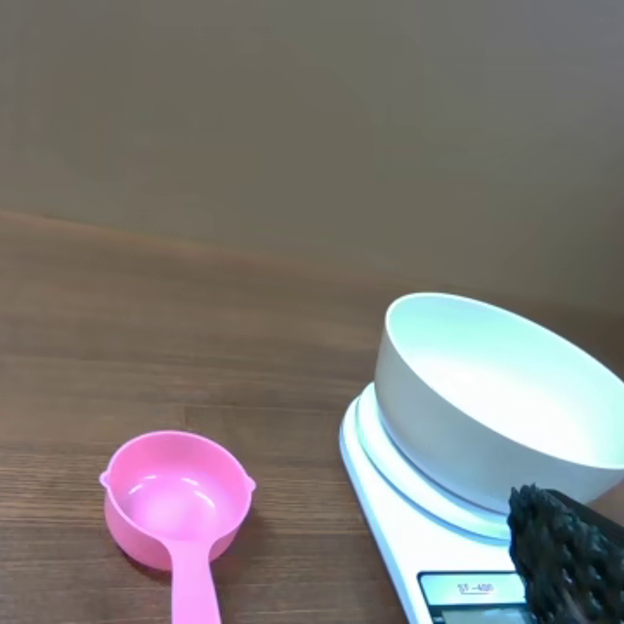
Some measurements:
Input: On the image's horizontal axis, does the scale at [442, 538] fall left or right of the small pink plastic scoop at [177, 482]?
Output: right
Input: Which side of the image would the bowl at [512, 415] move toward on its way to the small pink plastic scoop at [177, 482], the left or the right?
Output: left
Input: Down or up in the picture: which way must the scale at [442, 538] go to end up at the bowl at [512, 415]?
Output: up
